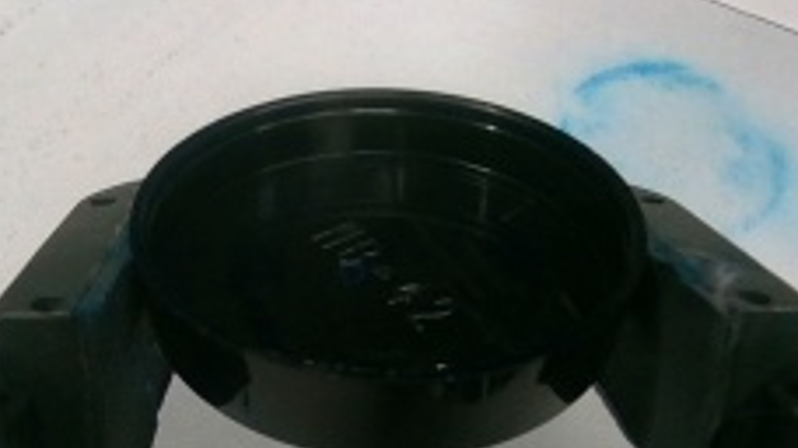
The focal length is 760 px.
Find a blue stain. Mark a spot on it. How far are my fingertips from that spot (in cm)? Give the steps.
Where the fingertips would meet: pixel (366, 254), depth: about 10.8 cm
Blue stain: pixel (656, 113), depth: about 16.4 cm
Forward = object depth - fingertip depth = 16.4 - 10.8 = 5.6 cm
Right of the fingertips: about 6.5 cm
Down from the fingertips: about -3.3 cm
Total distance = sqrt(forward^2 + right^2 + down^2) = sqrt(5.6^2 + 6.5^2 + (-3.3)^2) = 9.2 cm
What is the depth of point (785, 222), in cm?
14.8
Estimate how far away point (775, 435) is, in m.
0.078
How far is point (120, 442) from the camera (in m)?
0.083
